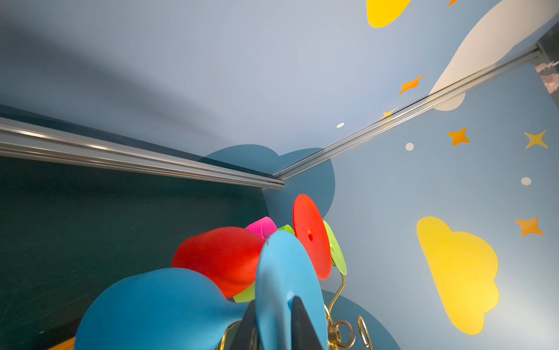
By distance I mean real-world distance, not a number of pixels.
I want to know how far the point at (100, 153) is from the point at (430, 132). 863 millimeters
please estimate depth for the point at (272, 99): 385 millimeters
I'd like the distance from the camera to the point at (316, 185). 819 millimeters
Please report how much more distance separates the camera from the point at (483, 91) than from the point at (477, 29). 212 millimeters
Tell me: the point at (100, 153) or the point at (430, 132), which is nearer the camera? The point at (100, 153)
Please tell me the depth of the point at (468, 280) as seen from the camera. 612 millimeters
